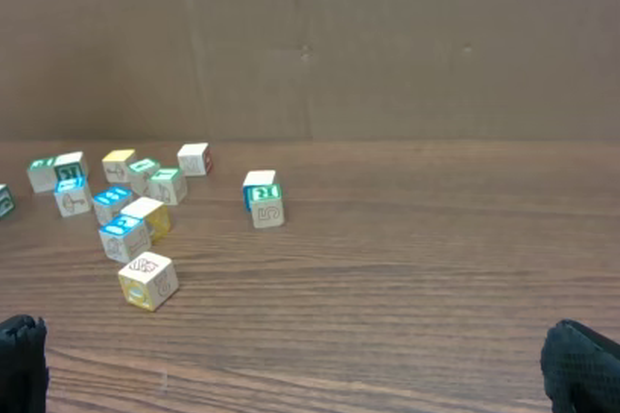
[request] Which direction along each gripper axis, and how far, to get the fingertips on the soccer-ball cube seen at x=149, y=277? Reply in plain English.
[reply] In the end effector's frame, the offset from the fingertips to the soccer-ball cube seen at x=149, y=277 is 0.123 meters left, 0.164 meters down and 0.233 meters forward.
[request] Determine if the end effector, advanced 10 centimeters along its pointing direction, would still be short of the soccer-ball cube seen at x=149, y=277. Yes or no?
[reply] Yes.
